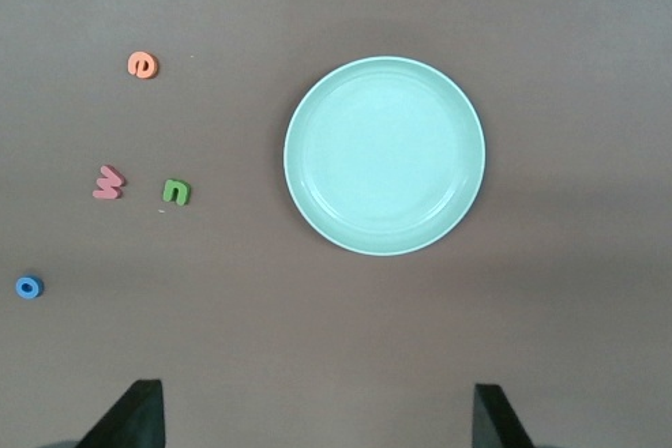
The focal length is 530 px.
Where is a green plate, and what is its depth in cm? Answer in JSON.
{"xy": [385, 157], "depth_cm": 54.0}
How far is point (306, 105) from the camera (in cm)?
50.8
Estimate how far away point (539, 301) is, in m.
0.58
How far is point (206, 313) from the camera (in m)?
0.59
